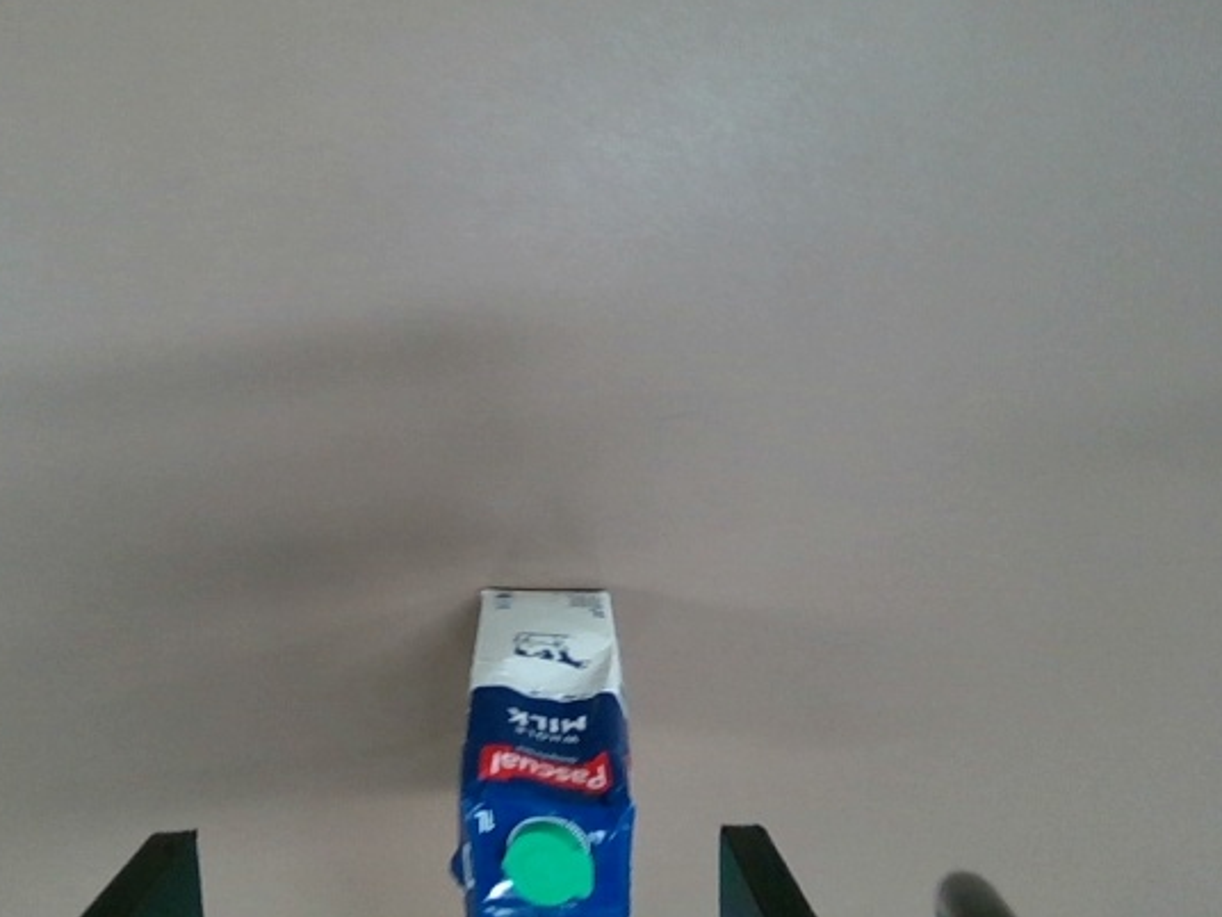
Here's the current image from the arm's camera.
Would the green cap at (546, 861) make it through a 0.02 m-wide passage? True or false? false
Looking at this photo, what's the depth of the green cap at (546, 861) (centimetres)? ~34.4 cm
